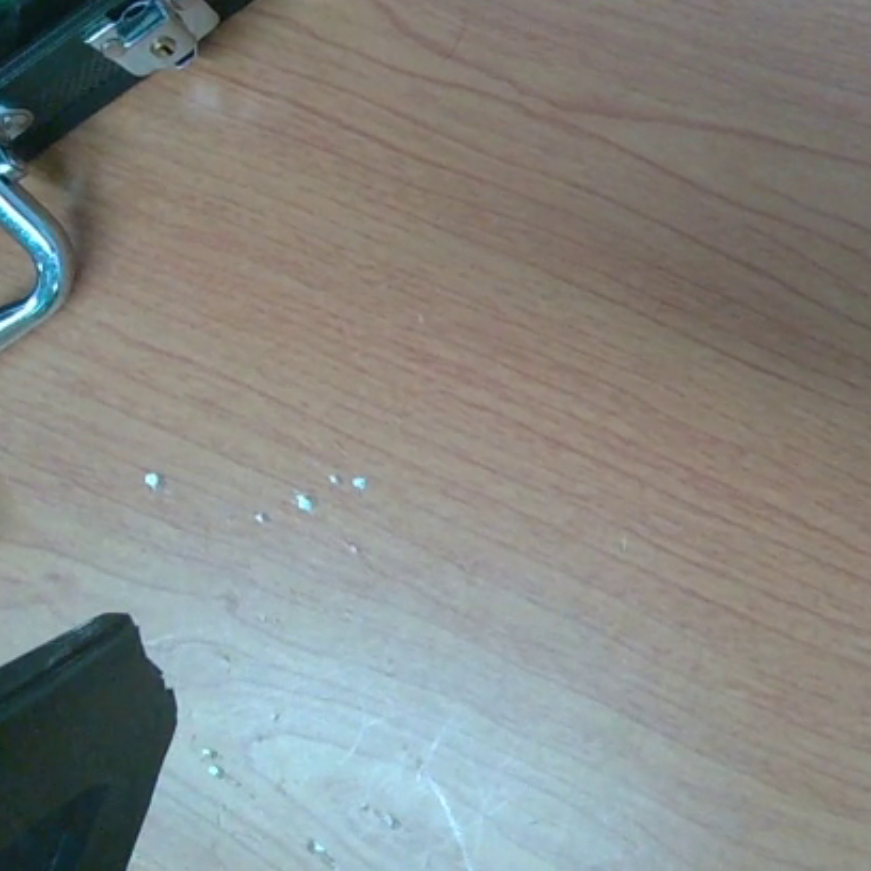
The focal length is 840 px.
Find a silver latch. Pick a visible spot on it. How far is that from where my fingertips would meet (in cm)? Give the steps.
Where the fingertips would meet: at (552, 660), depth ≈ 9.5 cm
Silver latch: at (154, 35), depth ≈ 19.6 cm
Ahead = object depth − fingertip depth = 19.6 − 9.5 = 10.1 cm
Right of the fingertips ≈ -9.3 cm
Down from the fingertips ≈ -11.1 cm
Total distance = √(ahead² + right² + down²) = √(10.1² + (-9.3)² + (-11.1)²) = 17.7 cm
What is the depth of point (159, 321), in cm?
22.0
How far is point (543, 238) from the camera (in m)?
0.213
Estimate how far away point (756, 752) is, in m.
0.202
